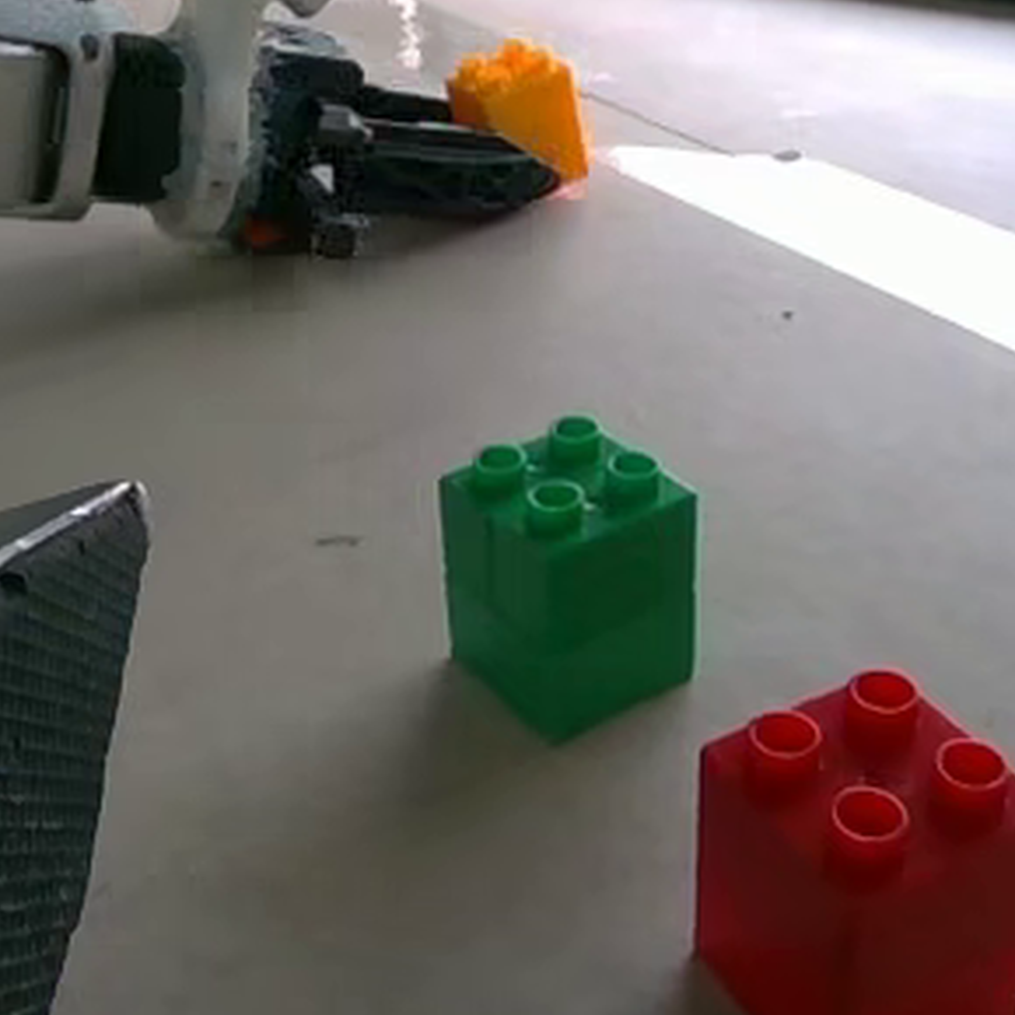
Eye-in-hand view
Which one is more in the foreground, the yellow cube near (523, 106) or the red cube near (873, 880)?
the red cube

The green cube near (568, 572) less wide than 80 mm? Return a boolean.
true

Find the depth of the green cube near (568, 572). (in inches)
8.6 in

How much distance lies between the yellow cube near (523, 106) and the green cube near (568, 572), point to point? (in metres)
0.240 m

